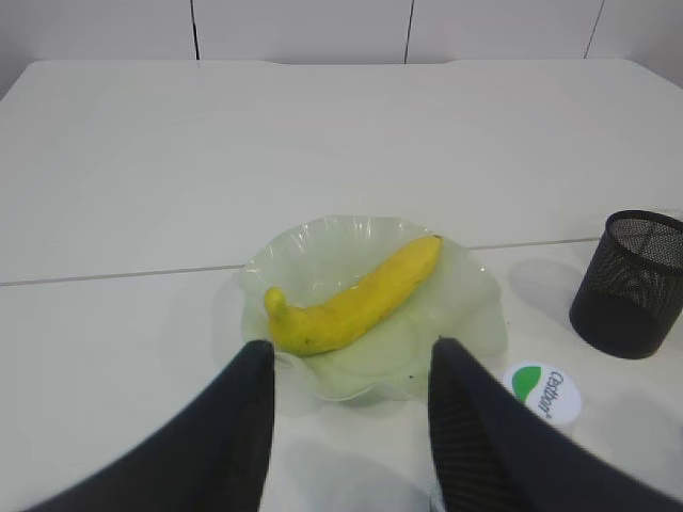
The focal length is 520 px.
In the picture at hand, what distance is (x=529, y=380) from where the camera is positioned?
8.30 inches

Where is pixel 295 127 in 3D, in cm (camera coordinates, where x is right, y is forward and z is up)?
(-7.1, 79.2, 16.8)

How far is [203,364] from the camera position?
0.43 m

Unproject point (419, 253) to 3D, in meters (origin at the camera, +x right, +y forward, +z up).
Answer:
(0.070, 0.474, -0.013)

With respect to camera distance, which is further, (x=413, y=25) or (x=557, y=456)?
(x=413, y=25)

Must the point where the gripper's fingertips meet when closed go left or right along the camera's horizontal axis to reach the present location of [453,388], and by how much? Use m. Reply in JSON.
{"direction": "right", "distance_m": 0.018}

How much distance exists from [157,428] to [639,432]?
362mm

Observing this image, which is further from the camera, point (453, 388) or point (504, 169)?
point (504, 169)

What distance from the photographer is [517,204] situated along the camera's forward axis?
0.66 m

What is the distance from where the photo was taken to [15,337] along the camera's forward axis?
44.2 centimetres

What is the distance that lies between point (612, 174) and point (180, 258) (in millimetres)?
583

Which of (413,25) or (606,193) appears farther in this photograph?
(413,25)

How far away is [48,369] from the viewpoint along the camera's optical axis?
0.42 metres

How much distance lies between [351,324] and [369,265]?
0.275 feet

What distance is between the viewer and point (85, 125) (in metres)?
0.75

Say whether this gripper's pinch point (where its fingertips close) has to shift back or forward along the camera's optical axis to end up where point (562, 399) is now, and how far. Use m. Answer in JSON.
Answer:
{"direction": "forward", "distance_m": 0.085}

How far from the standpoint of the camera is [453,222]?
618mm

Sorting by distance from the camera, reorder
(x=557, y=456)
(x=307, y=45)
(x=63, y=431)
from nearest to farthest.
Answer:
(x=557, y=456)
(x=63, y=431)
(x=307, y=45)

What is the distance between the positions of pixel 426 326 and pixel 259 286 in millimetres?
153

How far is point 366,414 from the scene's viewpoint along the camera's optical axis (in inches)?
15.83

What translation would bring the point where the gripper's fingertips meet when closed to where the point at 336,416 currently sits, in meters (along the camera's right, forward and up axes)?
(-0.007, 0.279, -0.100)

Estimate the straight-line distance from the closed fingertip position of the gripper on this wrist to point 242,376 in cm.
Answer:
3.2

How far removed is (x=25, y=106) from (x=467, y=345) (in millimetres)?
735

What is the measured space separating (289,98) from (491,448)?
0.84 m

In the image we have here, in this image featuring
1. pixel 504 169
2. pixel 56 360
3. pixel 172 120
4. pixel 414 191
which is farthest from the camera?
pixel 172 120

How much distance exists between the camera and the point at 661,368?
0.46 meters

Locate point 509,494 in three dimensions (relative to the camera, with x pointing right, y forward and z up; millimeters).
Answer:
(22, 68, -33)
